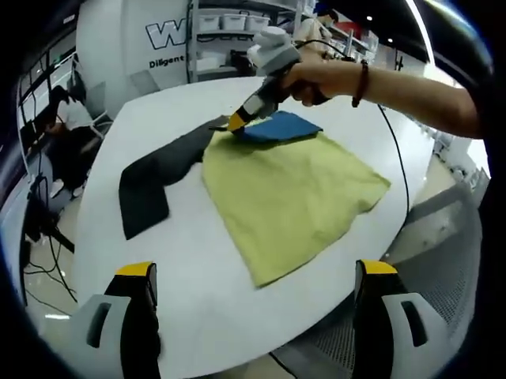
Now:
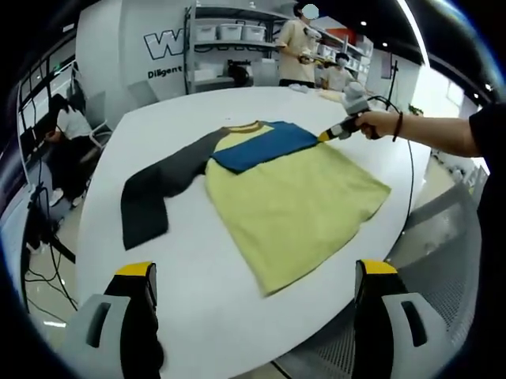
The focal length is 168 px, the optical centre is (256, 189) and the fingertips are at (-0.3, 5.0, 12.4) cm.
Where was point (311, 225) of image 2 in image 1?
[307, 215]
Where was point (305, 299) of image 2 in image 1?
[300, 292]
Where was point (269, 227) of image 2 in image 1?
[263, 216]
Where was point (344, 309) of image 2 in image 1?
[342, 303]
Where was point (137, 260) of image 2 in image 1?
[138, 255]
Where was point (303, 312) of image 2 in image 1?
[298, 305]
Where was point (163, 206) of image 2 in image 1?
[162, 194]
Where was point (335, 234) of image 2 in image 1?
[331, 226]
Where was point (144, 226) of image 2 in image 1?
[143, 215]
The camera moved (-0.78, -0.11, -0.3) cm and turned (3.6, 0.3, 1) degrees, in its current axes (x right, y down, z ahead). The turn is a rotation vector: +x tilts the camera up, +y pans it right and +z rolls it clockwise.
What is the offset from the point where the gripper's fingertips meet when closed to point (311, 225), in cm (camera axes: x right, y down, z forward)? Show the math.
Match in image 1: (307, 215)
Lens distortion: small
With the camera's turn undone = (307, 215) rotated by (-3.6, -0.3, -1) degrees = (307, 225)
Disparity in x = 307 - 311 = -4 px, too small to triangulate
Depth ≈ 24.7 cm
Right of the camera ≈ 8.5 cm
Down from the camera ≈ 5.5 cm
Offset = (right, down, depth) - fingertips = (8.5, 5.5, 24.7) - (-0.3, 5.0, 12.4) = (8.8, 0.5, 12.3) cm
Between the fingers? no
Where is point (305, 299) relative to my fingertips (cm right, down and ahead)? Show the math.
Match in image 1: (300, 292)
Lens distortion: too large to triangulate
Depth ≈ 16.7 cm
Right of the camera ≈ 5.9 cm
Down from the camera ≈ 13.4 cm
Offset = (right, down, depth) - fingertips = (5.9, 13.4, 16.7) - (-0.3, 5.0, 12.4) = (6.2, 8.4, 4.3) cm
Between the fingers? no
